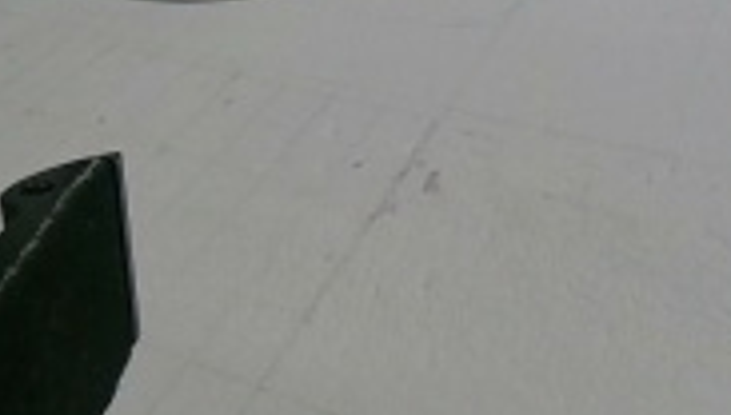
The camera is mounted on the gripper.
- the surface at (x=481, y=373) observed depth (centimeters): 21.4
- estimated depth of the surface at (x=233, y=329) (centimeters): 22.7
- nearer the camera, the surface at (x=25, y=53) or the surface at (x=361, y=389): surface at (x=361, y=389)
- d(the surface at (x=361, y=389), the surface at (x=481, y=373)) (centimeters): 2.9
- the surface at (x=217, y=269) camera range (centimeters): 24.4
